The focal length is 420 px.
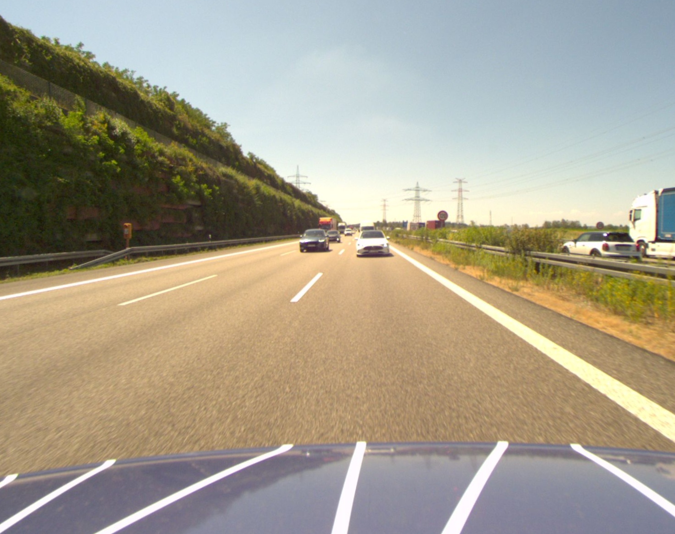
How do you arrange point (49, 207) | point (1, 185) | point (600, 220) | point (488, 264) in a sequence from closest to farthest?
point (488, 264) < point (1, 185) < point (49, 207) < point (600, 220)

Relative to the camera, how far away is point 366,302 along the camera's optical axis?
9477 mm

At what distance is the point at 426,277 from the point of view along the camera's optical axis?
44.9 ft

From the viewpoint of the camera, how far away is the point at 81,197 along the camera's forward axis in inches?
933

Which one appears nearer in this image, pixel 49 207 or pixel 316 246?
pixel 49 207

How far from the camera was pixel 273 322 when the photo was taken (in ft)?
25.6

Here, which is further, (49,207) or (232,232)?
(232,232)

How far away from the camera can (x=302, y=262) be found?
21.3m

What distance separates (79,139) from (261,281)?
17.8 meters

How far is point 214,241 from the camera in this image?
3533cm

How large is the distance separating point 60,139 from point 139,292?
54.1 ft

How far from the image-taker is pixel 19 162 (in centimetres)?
2054

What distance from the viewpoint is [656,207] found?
902 inches

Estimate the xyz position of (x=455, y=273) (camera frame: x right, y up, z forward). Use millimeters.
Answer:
(4187, -195, 14385)

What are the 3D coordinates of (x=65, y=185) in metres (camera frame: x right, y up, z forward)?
(-14.46, 4.41, 23.08)

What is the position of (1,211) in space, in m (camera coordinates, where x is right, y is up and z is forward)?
(-14.39, 2.49, 18.86)

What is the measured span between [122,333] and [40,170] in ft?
62.7

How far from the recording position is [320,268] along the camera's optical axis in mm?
18081

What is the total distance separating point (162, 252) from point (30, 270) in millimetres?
11215

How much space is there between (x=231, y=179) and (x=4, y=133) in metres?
34.8

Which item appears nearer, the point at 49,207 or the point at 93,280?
the point at 93,280

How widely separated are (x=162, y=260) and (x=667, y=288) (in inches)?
973

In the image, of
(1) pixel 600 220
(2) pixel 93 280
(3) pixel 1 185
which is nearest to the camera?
(2) pixel 93 280
